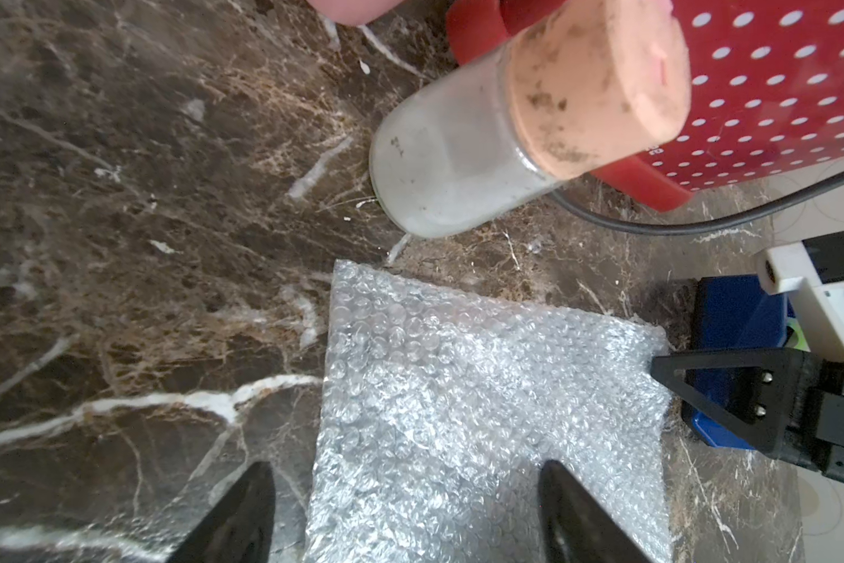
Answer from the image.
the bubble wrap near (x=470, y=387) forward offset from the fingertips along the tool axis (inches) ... 4
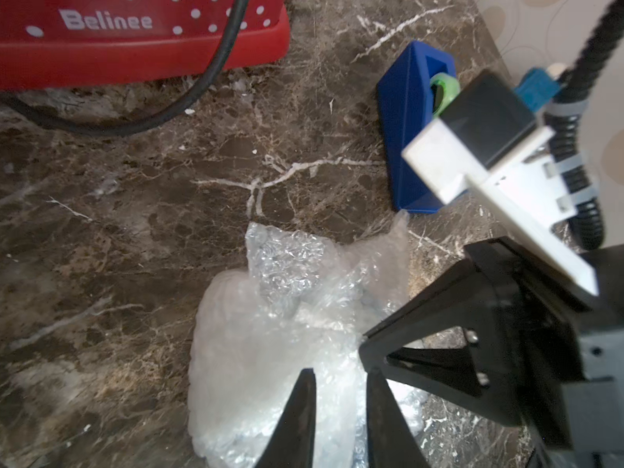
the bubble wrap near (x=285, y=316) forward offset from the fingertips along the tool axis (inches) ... 2
